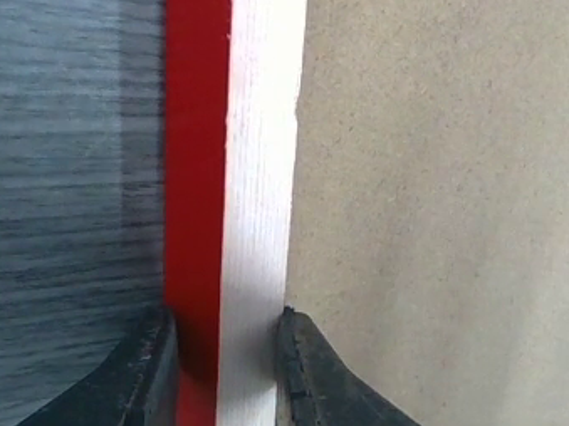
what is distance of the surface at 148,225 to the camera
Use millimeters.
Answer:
I'd estimate 140 mm.
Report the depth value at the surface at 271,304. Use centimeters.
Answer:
Close to 14.0 cm.
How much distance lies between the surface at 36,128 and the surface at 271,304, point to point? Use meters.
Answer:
It comes to 0.054 m.
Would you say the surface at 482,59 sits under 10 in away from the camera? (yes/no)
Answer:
Yes
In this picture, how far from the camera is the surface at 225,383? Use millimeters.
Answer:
Around 139 mm.
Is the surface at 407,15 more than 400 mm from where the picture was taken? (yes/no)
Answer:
No
